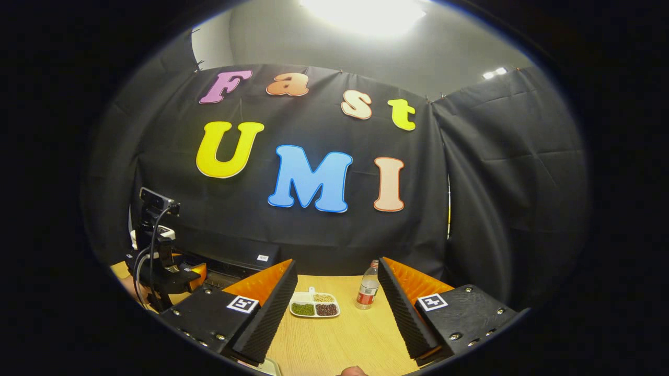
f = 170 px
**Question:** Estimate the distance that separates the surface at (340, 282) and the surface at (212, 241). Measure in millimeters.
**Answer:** It comes to 539 mm.

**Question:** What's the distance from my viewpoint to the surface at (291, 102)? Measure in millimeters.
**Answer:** Around 676 mm.

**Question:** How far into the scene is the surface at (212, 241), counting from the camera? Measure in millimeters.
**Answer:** Roughly 415 mm.

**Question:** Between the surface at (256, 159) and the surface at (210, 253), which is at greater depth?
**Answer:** Probably the surface at (256, 159).

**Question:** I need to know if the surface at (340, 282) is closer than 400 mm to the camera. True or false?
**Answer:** False

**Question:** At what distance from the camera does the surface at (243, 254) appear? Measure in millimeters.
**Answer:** Somewhere near 395 mm.

